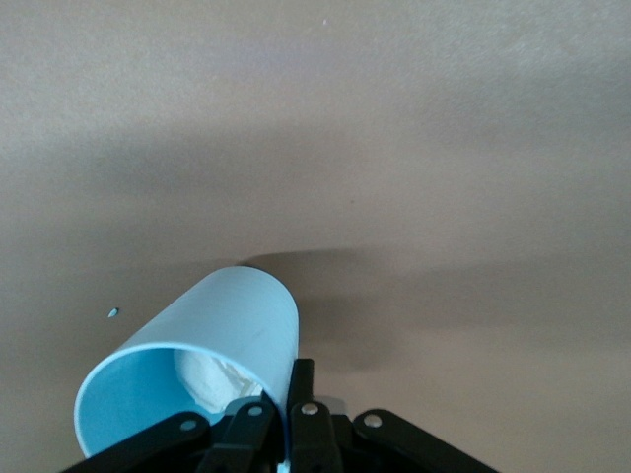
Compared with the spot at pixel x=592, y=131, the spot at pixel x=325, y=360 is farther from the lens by 5.7cm.
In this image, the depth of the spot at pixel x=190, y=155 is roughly 19.1cm.
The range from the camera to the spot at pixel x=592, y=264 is 19.6cm.
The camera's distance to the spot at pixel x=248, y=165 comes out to 19.1cm.
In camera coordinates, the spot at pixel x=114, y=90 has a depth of 18.2cm.
